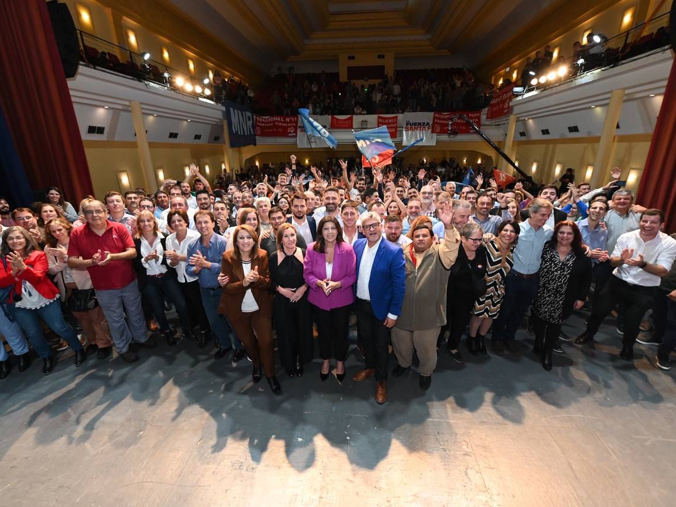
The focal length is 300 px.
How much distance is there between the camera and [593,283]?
5.19 meters

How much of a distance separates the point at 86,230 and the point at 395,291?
3.21 metres

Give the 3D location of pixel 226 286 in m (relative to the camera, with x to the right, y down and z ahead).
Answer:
(-1.05, 0.31, 2.83)

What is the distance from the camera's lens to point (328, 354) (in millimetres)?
3185

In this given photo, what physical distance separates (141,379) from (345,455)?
2.43m

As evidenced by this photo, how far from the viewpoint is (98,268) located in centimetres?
324

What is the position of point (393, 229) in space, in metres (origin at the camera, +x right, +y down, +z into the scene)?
(0.52, -0.23, 2.83)

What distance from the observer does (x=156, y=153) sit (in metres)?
11.1

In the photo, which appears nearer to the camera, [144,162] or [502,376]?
[502,376]

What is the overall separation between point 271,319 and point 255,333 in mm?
297

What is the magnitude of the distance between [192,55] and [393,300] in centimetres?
1712

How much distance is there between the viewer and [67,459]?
8.16 ft

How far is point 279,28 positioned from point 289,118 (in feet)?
19.8

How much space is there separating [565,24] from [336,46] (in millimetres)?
13809

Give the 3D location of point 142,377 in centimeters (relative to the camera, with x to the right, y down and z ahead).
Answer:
(-218, 139, 338)

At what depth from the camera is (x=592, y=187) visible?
8733mm

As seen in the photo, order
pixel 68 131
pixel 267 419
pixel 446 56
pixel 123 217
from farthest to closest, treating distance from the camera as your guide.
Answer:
1. pixel 446 56
2. pixel 68 131
3. pixel 123 217
4. pixel 267 419

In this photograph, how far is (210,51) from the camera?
1552 cm

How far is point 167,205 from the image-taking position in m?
5.22

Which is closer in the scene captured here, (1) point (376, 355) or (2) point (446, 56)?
(1) point (376, 355)

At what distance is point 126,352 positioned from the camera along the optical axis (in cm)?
364

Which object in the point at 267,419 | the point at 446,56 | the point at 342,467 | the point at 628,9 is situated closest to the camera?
the point at 342,467
